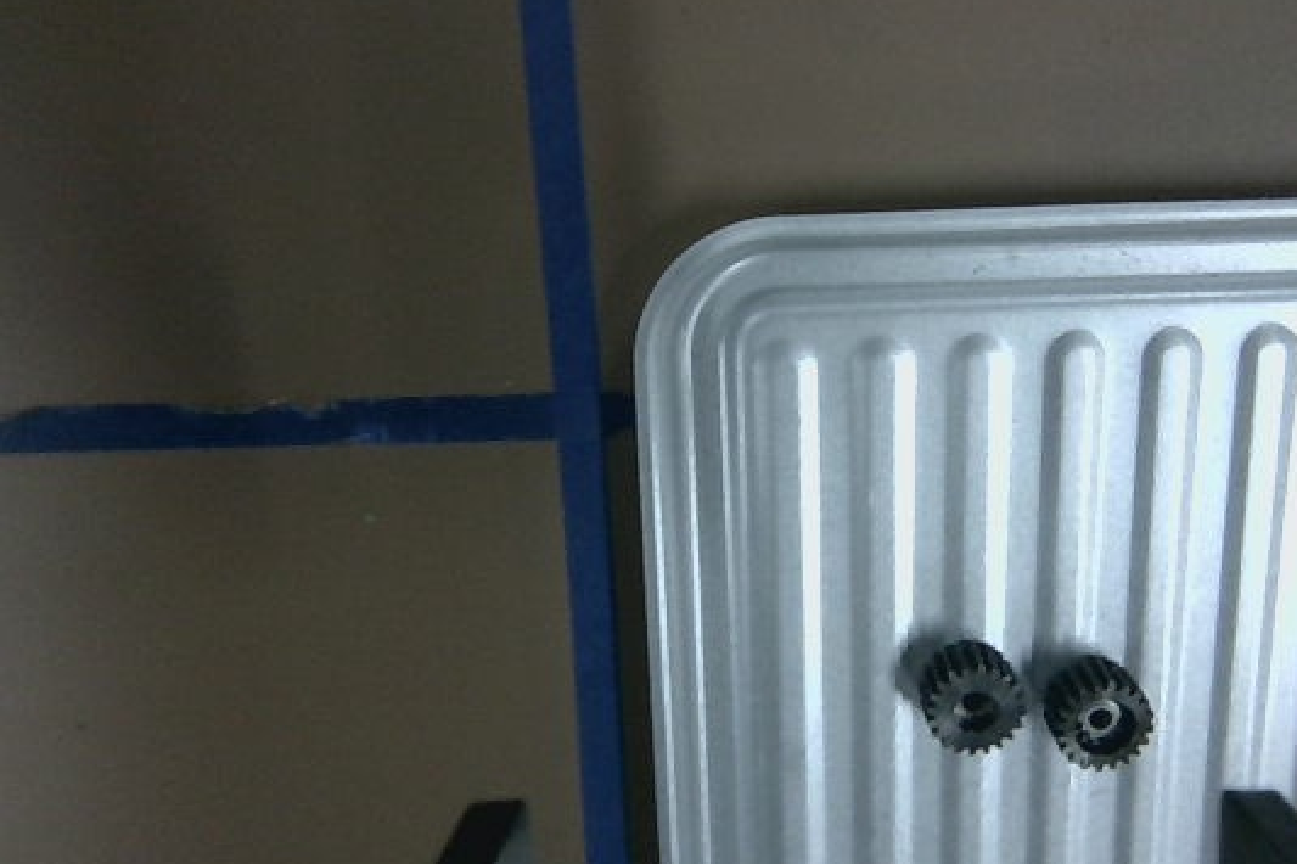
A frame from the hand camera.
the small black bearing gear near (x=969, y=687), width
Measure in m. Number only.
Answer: 0.022
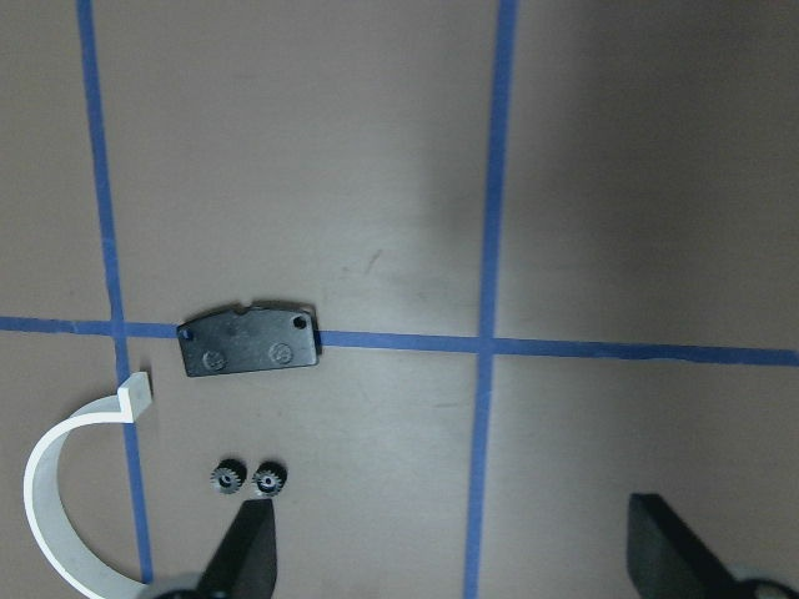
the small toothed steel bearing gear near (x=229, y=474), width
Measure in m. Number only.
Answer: 0.022
